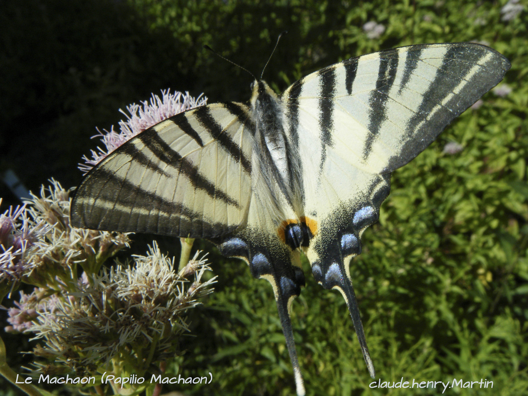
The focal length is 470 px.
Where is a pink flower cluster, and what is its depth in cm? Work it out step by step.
Position in the image: (142, 122)
Edges: (78, 164), (202, 93)
Apparent size = √((202 - 78)² + (164 - 93)²) = 143 px
Real size ≈ 2.2 cm
Distance = focal length · real size / apparent size = 470 · 2.2 / 143 = 7.2 cm
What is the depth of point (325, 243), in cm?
7.8
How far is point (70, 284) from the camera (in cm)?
6.6
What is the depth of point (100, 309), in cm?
6.4
